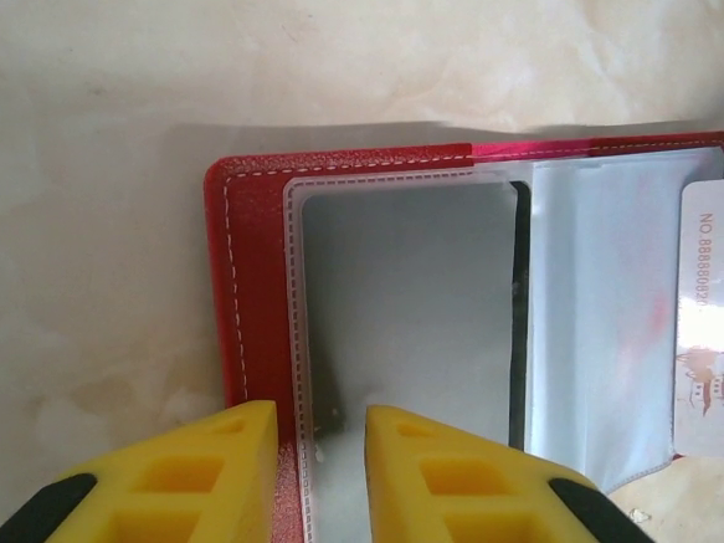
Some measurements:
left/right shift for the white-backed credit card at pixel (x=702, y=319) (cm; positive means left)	-10.9
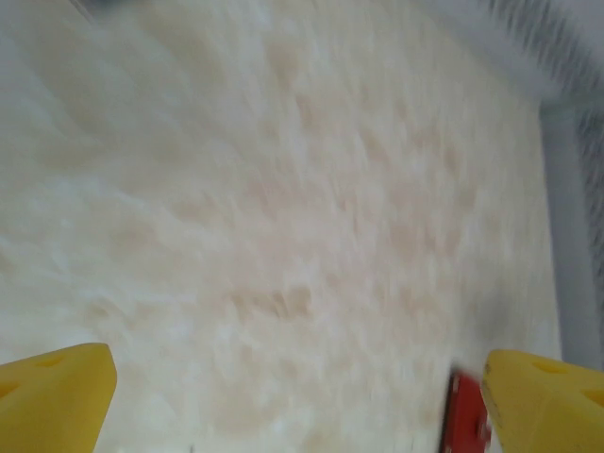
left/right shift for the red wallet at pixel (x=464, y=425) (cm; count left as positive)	-18.8
